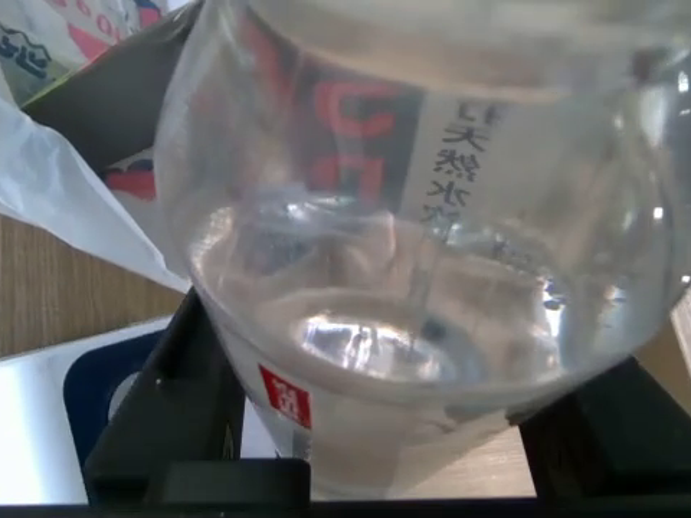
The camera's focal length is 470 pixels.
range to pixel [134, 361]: 14.0 centimetres
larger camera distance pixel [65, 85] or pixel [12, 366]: Pixel [65, 85]
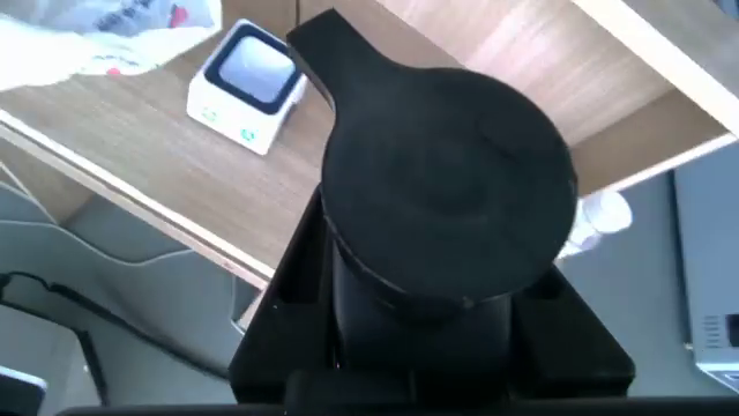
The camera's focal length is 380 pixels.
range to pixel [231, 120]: 40.4 centimetres
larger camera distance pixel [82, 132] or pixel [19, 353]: Pixel [19, 353]
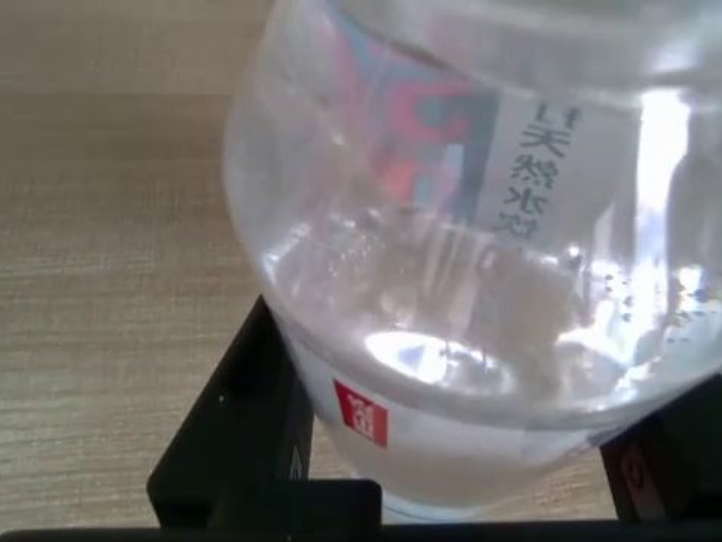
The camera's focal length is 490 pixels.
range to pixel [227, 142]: 25.0 centimetres
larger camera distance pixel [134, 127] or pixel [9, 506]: Pixel [134, 127]
